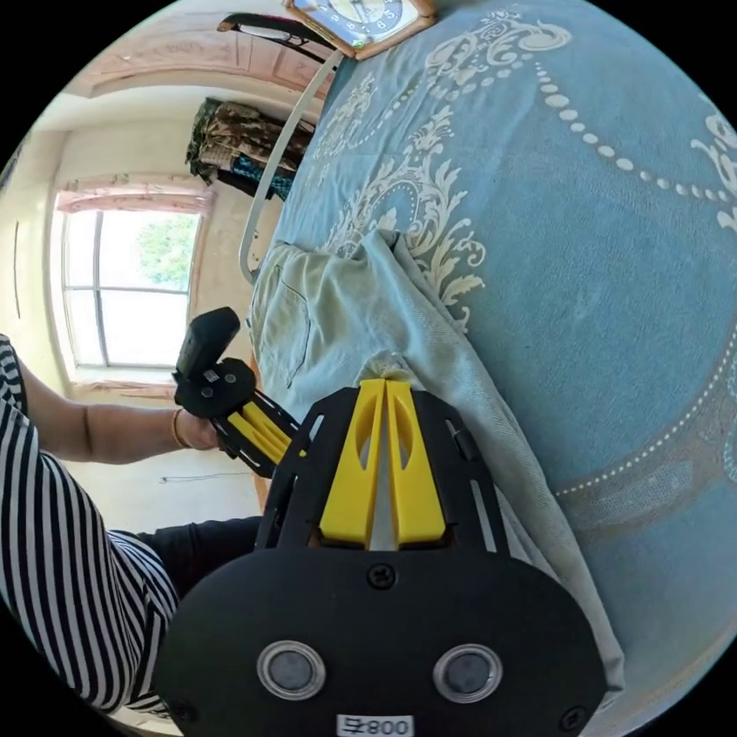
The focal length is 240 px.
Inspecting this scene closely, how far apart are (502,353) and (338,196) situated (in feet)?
1.404

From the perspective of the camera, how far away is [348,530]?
0.057m

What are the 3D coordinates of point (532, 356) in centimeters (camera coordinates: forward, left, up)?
(14.0, -10.8, 1.0)

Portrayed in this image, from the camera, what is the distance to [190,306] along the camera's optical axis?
3024 mm

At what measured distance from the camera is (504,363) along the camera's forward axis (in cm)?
15.7

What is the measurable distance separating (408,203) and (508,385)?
0.231 meters

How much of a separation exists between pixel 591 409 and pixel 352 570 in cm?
15.1

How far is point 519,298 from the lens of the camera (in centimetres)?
15.0

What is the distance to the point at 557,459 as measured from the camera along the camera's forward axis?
4.65 inches

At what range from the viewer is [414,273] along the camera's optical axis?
22.0 cm

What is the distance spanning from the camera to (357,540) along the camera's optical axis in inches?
2.20

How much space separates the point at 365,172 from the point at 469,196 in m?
0.239

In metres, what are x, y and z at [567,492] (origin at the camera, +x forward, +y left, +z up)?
(0.108, -0.124, -0.074)

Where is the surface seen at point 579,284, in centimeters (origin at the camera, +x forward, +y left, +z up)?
(11.4, -13.1, 5.6)

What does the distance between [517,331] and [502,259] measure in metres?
0.059

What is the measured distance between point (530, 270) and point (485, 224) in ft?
0.199

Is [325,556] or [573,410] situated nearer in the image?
[325,556]

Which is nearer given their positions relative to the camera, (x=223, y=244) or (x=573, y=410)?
(x=573, y=410)

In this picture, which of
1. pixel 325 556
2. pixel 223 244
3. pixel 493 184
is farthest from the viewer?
pixel 223 244

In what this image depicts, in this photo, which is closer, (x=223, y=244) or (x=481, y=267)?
(x=481, y=267)

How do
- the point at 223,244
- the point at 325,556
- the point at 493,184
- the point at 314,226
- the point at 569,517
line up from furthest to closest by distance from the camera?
the point at 223,244 > the point at 314,226 > the point at 493,184 > the point at 569,517 > the point at 325,556

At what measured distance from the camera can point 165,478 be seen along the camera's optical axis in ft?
9.893

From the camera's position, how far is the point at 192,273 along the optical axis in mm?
2764
